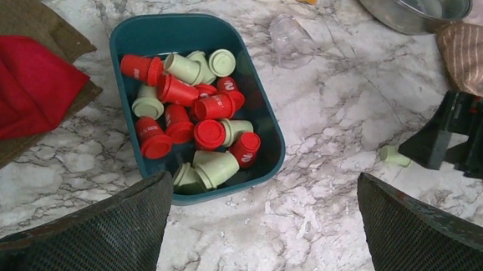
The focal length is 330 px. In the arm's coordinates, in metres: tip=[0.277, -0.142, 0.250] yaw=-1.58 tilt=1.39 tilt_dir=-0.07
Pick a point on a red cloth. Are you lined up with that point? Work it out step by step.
Red cloth: pixel (42, 84)
Where the gripper would land, going straight down: (188, 259)
Gap right in the picture: about -0.184 m
Gap up in the picture: about 0.172 m
Picture right, in the arm's axes = (cos(yaw), sin(yaw)) = (cos(-1.58), sin(-1.58)) = (-0.009, -1.000)
Picture up, in the arm's axes = (-sin(yaw), cos(yaw)) = (1.000, -0.009)
Move = gap right * picture right + gap up * picture up = -0.184 * (-0.009, -1.000) + 0.172 * (1.000, -0.009) = (0.174, 0.182) m
New position = tip + move = (0.277, -0.142) + (0.174, 0.182) = (0.451, 0.040) m
Distance to move = sqrt(0.174^2 + 0.182^2) = 0.252 m
Lined up (within 0.02 m)? 0.252 >= 0.02, so no
